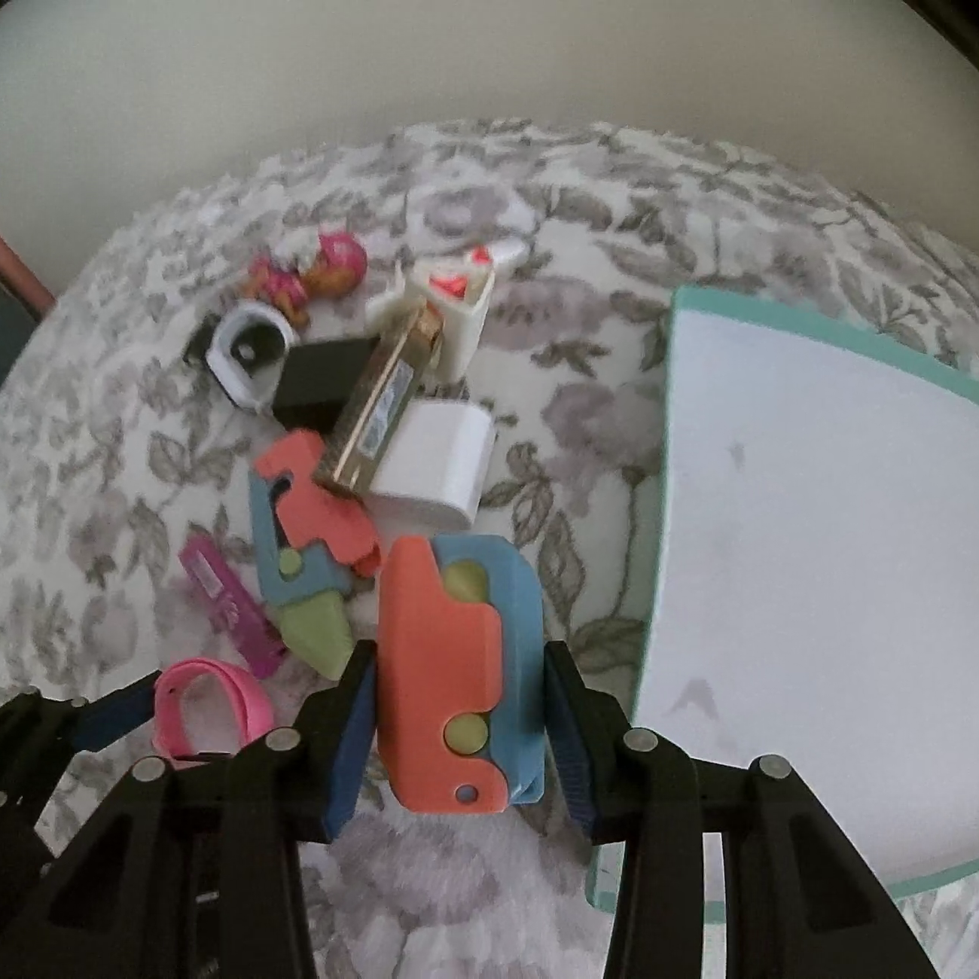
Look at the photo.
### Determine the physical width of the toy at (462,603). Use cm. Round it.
4 centimeters

